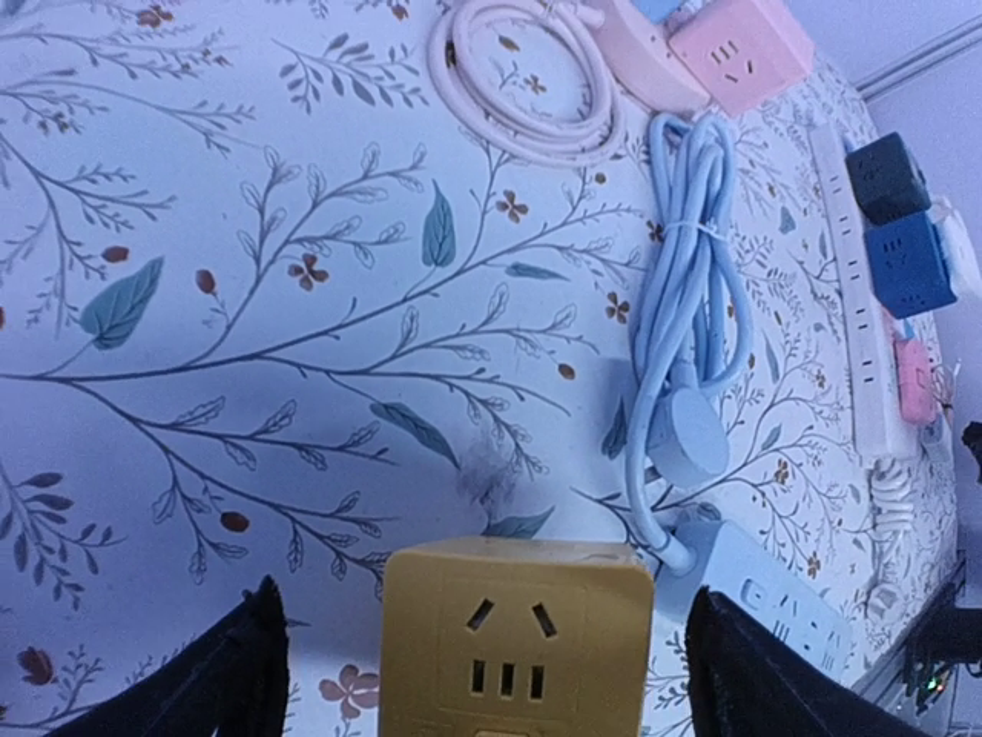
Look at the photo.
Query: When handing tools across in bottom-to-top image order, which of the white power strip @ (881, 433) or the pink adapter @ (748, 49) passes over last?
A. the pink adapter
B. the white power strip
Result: A.
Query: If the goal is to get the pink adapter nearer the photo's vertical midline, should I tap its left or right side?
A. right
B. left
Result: A.
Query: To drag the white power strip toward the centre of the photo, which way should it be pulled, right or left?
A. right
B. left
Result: B.
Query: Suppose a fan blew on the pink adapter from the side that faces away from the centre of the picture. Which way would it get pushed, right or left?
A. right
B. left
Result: B.
